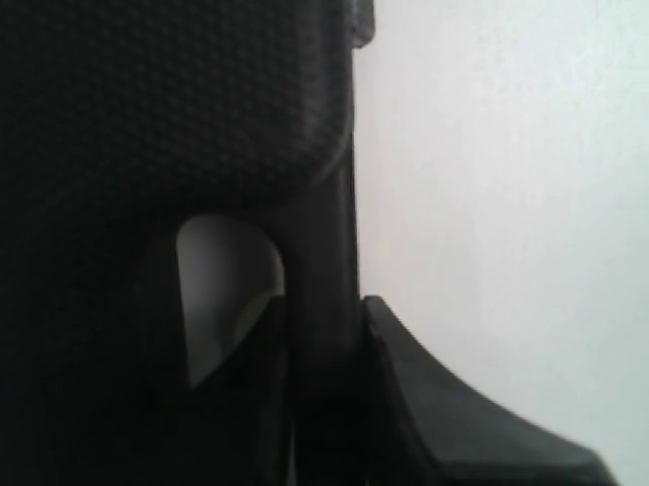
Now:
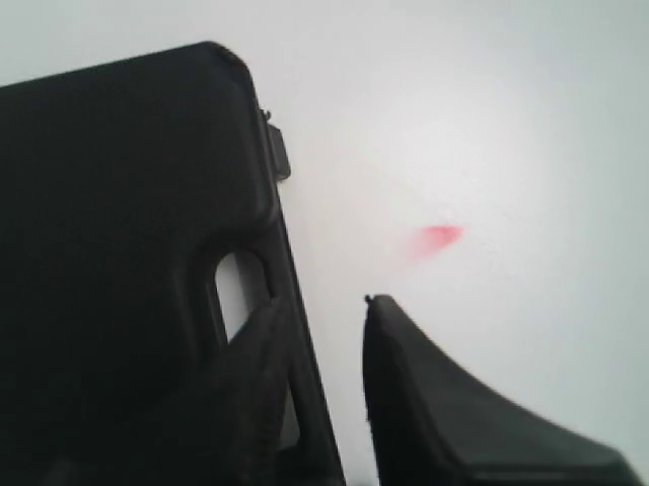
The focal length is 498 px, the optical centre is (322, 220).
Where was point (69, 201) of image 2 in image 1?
out of view
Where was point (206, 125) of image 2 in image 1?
out of view
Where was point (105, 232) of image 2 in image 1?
out of view
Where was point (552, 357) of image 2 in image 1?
out of view
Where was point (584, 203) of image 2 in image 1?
out of view
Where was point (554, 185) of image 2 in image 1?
out of view
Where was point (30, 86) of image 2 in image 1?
out of view
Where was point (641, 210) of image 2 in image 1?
out of view
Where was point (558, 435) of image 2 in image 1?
on the gripper
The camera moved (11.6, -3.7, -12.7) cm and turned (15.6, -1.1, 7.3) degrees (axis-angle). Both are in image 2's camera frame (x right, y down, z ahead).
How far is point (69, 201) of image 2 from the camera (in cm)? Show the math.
Match in image 1: out of view, so can't triangulate
Depth by eye ≈ 20.3 cm
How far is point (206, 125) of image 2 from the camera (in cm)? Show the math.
Match in image 1: out of view, so can't triangulate
Depth by eye ≈ 20.7 cm
